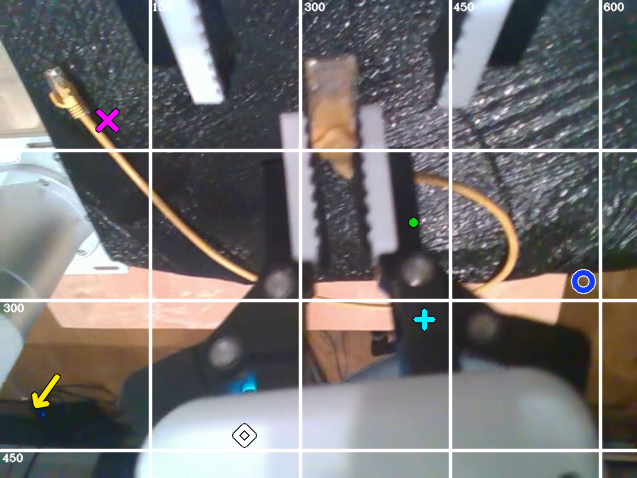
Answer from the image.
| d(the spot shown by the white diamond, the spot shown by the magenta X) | 44.3cm |
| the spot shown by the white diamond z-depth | 9.4cm |
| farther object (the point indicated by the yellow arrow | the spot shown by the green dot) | the point indicated by the yellow arrow |
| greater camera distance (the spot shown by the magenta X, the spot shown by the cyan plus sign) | the spot shown by the magenta X |
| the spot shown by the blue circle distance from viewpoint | 165.5cm |
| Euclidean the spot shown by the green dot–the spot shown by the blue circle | 166.9cm |
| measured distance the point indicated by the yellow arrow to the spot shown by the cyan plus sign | 292.3cm |
